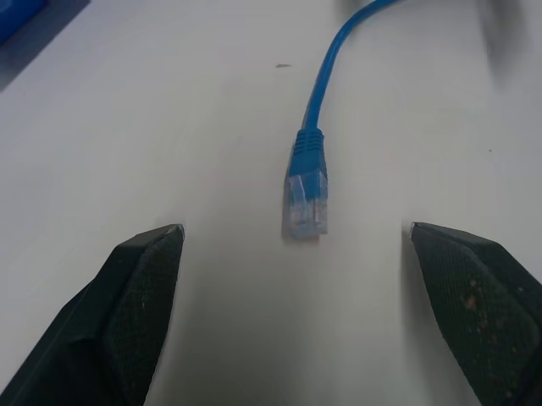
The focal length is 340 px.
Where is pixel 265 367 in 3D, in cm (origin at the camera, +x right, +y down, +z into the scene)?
(-0.1, 4.4, 8.9)

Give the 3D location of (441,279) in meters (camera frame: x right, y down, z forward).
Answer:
(0.042, 0.019, 0.081)

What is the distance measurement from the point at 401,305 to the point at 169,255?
0.220ft

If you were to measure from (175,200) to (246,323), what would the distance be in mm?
48

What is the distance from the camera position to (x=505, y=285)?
0.062 metres

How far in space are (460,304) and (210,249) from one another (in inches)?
2.74

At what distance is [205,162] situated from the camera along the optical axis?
121mm

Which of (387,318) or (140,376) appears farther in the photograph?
(387,318)

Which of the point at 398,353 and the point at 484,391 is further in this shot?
the point at 398,353

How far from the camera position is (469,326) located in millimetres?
71

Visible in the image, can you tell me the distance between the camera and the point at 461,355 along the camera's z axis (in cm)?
7.4

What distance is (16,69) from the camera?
163mm

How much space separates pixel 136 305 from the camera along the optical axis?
6.8 cm

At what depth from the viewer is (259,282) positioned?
0.101m

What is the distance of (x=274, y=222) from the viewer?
109 millimetres

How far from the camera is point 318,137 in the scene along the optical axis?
0.365ft

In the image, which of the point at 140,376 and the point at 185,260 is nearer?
the point at 140,376

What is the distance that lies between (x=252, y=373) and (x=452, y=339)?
0.050m

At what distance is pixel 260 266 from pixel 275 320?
0.017 m

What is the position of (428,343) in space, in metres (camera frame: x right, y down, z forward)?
(0.043, 0.039, 0.091)

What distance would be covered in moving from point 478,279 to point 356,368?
0.040 meters
